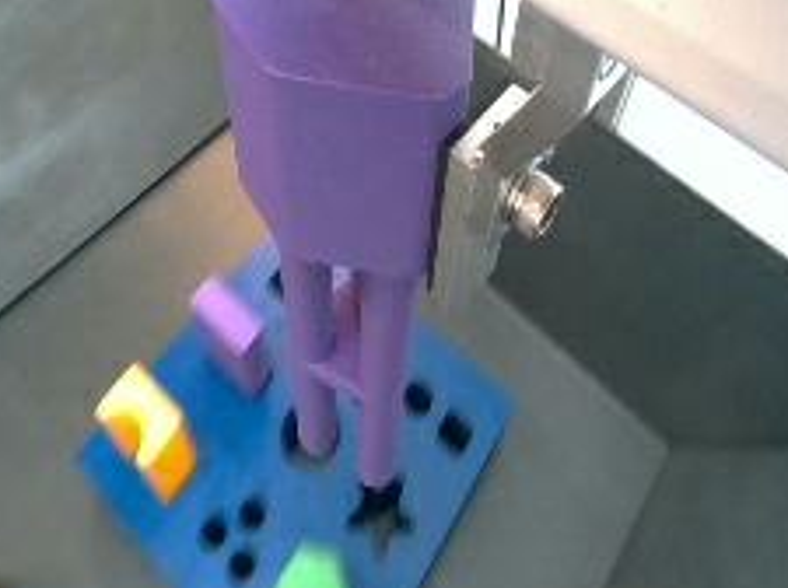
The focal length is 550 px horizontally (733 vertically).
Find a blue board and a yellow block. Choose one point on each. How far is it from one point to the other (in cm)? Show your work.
Blue board: at (457, 414), depth ≈ 40.5 cm
Yellow block: at (138, 414), depth ≈ 34.6 cm
Offset across the image ≈ 21.3 cm
Depth offset = 40.5 - 34.6 = 5.9 cm
Distance = sqrt(offset across the image^2 + depth offset^2) = sqrt(21.3^2 + 5.9^2) = 22.1 cm
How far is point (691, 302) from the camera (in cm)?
39.4
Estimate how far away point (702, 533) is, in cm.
38.0
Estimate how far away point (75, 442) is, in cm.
44.1
